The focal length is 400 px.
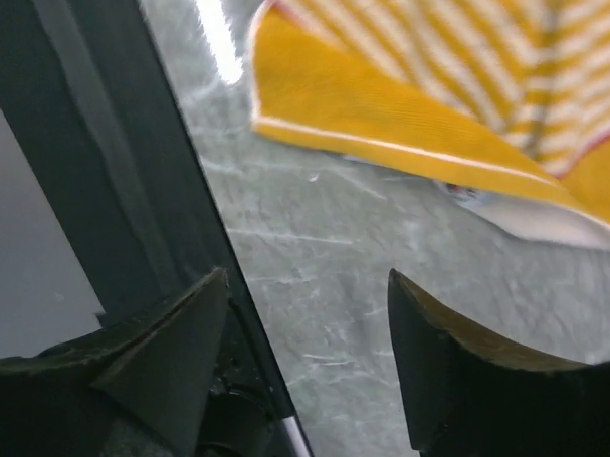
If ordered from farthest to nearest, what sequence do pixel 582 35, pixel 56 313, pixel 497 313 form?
pixel 56 313, pixel 497 313, pixel 582 35

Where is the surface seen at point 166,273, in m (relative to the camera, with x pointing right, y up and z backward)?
(-0.106, -0.035, -0.304)

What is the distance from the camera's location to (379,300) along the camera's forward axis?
11.79 inches

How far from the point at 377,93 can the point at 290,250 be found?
0.127m

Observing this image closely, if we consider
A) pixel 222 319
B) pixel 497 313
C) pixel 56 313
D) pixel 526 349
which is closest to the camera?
pixel 526 349

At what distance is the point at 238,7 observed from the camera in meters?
0.250

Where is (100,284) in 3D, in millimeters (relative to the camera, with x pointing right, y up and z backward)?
(-159, -44, -311)

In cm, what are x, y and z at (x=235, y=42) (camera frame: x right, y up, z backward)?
(-4.5, 12.0, -25.6)

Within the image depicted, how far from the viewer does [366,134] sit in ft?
0.773

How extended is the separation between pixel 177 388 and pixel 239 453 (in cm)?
20.5

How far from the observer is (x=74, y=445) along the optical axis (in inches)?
2.50

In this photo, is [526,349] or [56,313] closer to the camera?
[526,349]

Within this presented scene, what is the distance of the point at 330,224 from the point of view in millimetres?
285

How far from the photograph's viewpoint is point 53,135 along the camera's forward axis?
10.99 inches

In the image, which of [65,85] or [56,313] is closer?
[65,85]

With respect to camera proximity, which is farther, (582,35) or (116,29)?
(116,29)

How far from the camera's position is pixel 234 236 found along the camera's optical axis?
294 millimetres

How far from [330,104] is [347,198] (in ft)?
0.228

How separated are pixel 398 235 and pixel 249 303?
126 millimetres

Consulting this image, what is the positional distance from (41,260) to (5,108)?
0.112 m

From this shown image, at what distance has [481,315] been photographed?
29.6 cm

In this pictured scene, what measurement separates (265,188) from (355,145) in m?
0.074

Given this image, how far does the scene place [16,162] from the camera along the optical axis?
28.8 cm
